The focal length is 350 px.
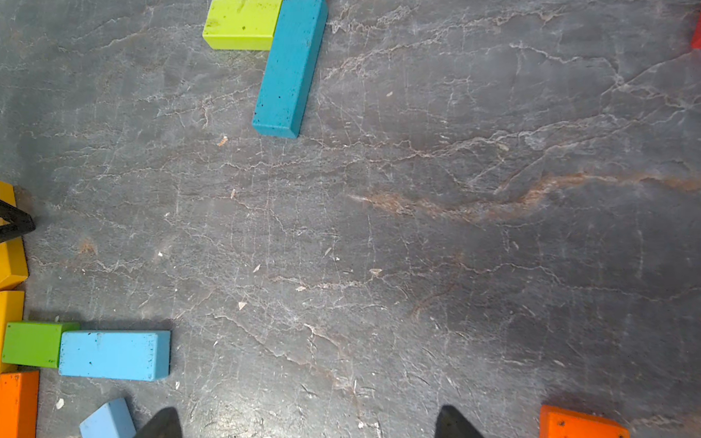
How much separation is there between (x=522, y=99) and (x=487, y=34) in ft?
0.146

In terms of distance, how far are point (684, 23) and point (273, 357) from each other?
27.5 cm

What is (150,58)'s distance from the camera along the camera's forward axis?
0.282 meters

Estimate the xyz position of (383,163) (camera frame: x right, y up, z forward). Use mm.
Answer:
(18, 31, 219)

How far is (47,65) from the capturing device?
312 mm

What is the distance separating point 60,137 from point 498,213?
0.360 m

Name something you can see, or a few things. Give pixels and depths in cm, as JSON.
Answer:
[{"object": "lime block", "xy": [242, 22], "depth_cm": 24.8}, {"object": "teal block", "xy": [287, 66], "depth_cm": 23.1}]

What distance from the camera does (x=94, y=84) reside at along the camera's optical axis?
291mm

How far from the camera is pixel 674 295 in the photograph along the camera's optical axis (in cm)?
17.7

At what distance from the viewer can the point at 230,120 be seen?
25.0 centimetres

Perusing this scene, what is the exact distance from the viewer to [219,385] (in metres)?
0.209

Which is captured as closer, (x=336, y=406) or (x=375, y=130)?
(x=336, y=406)

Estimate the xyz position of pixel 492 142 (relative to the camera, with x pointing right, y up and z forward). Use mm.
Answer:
(78, 39, 209)

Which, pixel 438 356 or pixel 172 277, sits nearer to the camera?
pixel 438 356

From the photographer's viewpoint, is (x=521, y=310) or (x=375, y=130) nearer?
(x=521, y=310)

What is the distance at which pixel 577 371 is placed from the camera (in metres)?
0.177

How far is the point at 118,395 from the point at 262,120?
207mm

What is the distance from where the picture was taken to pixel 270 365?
205 millimetres
